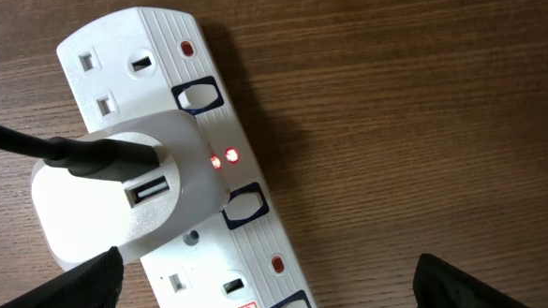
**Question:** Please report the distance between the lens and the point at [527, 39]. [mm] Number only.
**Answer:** 162

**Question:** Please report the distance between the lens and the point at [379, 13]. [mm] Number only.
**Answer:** 163

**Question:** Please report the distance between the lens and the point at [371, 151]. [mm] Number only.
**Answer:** 160

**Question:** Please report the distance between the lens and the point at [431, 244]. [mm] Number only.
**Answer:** 159

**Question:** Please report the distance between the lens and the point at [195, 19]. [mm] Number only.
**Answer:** 148

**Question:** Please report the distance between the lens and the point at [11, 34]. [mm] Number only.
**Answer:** 165

